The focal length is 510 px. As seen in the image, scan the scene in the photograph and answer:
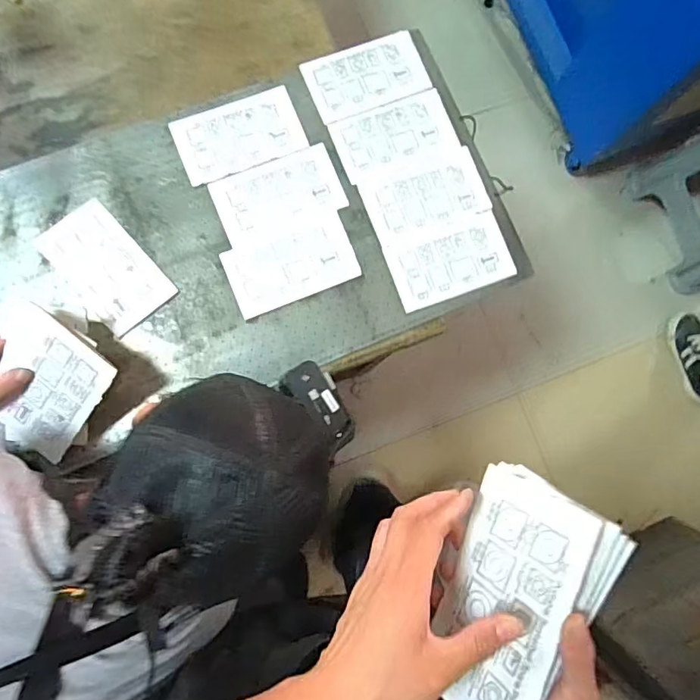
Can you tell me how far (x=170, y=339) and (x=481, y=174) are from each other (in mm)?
475

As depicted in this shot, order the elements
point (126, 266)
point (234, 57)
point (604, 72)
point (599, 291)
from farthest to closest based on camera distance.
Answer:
point (599, 291) → point (604, 72) → point (234, 57) → point (126, 266)

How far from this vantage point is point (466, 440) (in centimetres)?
144.9

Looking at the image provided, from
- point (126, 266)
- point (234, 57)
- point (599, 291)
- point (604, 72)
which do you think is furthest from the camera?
point (599, 291)

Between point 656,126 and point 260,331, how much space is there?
1.270 metres

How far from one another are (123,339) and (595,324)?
4.487 ft

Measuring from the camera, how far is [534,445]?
145.0 cm

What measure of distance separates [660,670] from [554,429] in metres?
0.634

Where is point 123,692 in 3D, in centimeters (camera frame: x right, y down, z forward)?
(-21.4, 32.2, 48.5)

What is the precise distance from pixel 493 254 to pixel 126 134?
518 millimetres

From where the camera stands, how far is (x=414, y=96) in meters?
0.723

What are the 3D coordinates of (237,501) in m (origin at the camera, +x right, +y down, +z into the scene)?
(-0.082, 0.111, 0.375)

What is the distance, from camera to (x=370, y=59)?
727mm

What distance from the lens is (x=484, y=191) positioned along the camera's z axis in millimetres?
712

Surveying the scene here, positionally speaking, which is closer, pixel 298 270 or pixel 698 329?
pixel 298 270

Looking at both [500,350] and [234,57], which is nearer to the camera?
[234,57]

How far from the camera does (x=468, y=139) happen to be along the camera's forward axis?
73.4 centimetres

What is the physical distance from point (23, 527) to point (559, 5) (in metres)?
1.679

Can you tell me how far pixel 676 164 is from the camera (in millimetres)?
1408

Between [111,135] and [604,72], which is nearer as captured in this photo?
[111,135]

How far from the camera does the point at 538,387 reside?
1466 millimetres

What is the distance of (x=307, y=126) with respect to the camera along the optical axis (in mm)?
706

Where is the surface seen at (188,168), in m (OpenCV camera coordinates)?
(-0.216, -0.242, 0.686)
